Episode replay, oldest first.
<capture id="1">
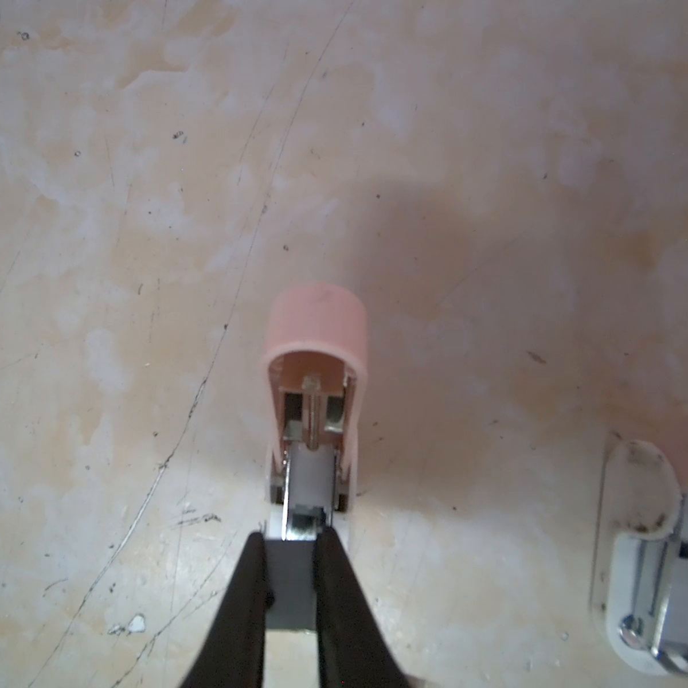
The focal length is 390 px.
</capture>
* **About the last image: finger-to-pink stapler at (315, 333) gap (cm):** 5.6
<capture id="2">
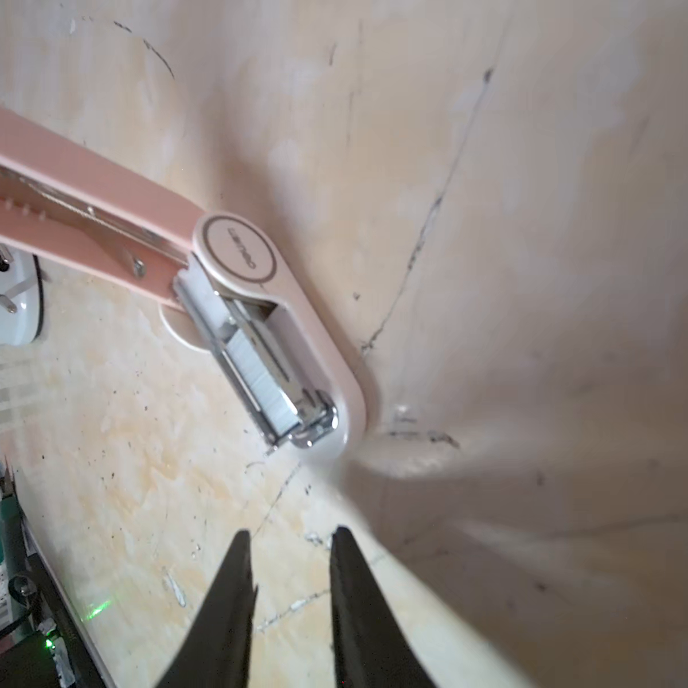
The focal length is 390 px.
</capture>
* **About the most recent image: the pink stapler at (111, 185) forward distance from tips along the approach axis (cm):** 3.5
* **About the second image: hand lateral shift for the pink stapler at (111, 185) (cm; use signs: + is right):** -4.0
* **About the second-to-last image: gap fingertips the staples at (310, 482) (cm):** 2.6
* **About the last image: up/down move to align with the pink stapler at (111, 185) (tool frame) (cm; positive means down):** -7.7
